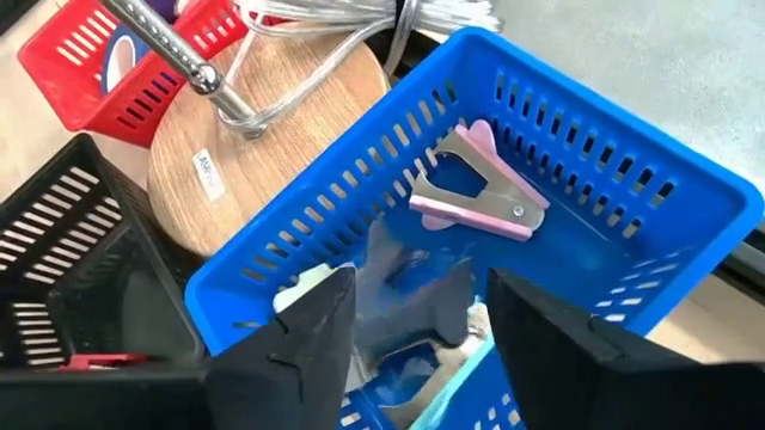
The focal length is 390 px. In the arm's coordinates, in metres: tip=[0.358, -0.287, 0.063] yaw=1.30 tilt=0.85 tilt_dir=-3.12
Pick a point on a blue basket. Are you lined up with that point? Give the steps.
Blue basket: at (622, 169)
Where the gripper would land if it went straight down: (456, 314)
Error right in the picture: about 0.063 m
Error up in the picture: about 0.040 m
Picture right, in the arm's axes = (cos(yaw), sin(yaw)) = (cos(1.30), sin(1.30)) = (0.267, 0.964)
Picture up, in the arm's axes = (-sin(yaw), cos(yaw)) = (-0.964, 0.267)
Move = error right * picture right + error up * picture up = 0.063 * (0.267, 0.964) + 0.040 * (-0.964, 0.267) = (-0.022, 0.071) m
New position = tip + move = (0.358, -0.287) + (-0.022, 0.071) = (0.336, -0.216) m
Length of the move = sqrt((-0.022)^2 + 0.071^2) = 0.074 m
Lined up (within 0.02 m)? 0.074 >= 0.02, so no
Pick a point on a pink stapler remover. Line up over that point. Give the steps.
Pink stapler remover: at (505, 204)
Where the gripper would land if it went straight down: (456, 314)
Error right in the picture: about 0.023 m
Error up in the picture: about 0.043 m
Picture right, in the arm's axes = (cos(yaw), sin(yaw)) = (cos(1.30), sin(1.30)) = (0.267, 0.964)
Picture up, in the arm's axes = (-sin(yaw), cos(yaw)) = (-0.964, 0.267)
Move = error right * picture right + error up * picture up = 0.023 * (0.267, 0.964) + 0.043 * (-0.964, 0.267) = (-0.035, 0.034) m
New position = tip + move = (0.358, -0.287) + (-0.035, 0.034) = (0.323, -0.253) m
Length of the move = sqrt((-0.035)^2 + 0.034^2) = 0.049 m
Lined up before moving (within 0.02 m)? 0.049 >= 0.02, so no
